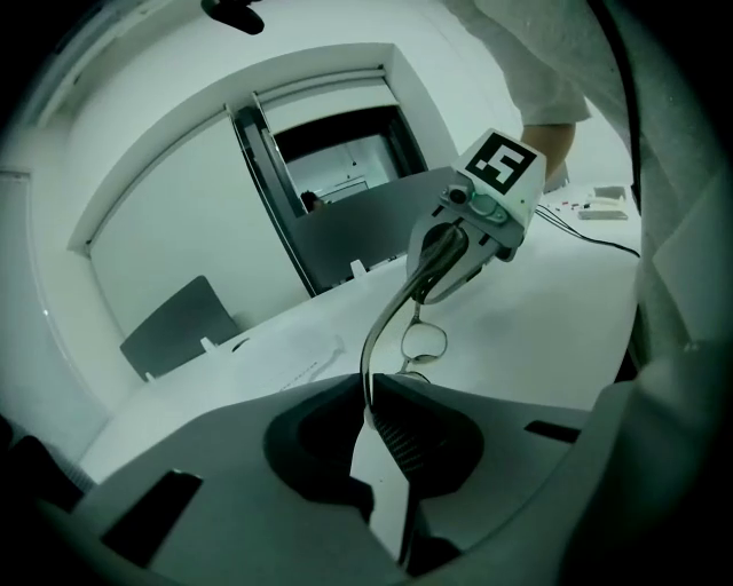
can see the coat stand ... no
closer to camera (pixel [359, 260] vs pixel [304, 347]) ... pixel [304, 347]
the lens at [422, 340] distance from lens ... 22.2 centimeters
